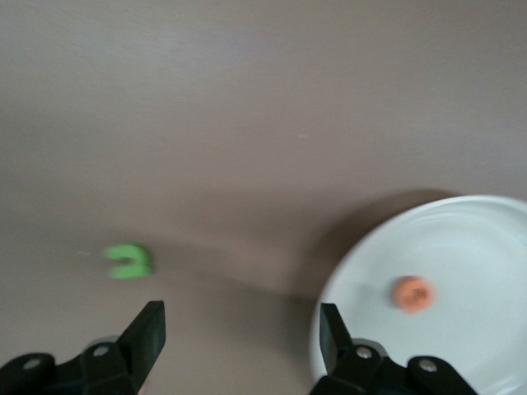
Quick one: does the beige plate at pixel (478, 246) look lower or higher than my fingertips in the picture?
higher
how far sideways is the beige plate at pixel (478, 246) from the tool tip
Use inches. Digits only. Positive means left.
-6.5
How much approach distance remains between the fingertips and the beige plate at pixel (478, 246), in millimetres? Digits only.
64
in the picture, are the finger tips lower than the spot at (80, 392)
no
